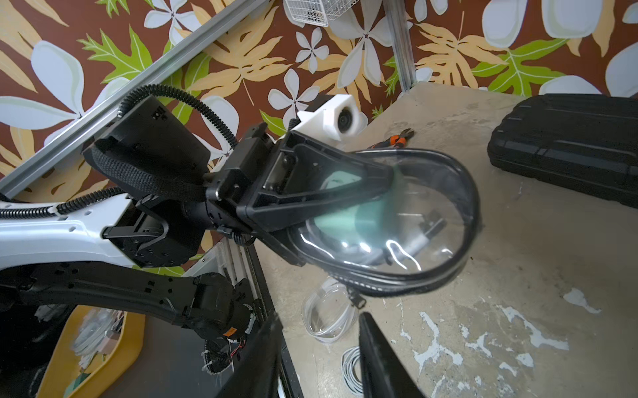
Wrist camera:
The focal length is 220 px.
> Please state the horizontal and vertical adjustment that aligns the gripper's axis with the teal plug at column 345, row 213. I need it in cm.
The in-plane displacement from the gripper axis to the teal plug at column 345, row 213 amounts to 1.4 centimeters to the right and 2.5 centimeters up.
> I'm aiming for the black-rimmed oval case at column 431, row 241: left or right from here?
The side of the gripper that the black-rimmed oval case at column 431, row 241 is on is the right.
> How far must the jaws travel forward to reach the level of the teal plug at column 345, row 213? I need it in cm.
The approach-axis offset between the TCP and the teal plug at column 345, row 213 is 4.6 centimeters.
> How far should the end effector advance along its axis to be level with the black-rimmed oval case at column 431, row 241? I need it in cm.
The axial distance from the jaws to the black-rimmed oval case at column 431, row 241 is 2.1 centimeters.
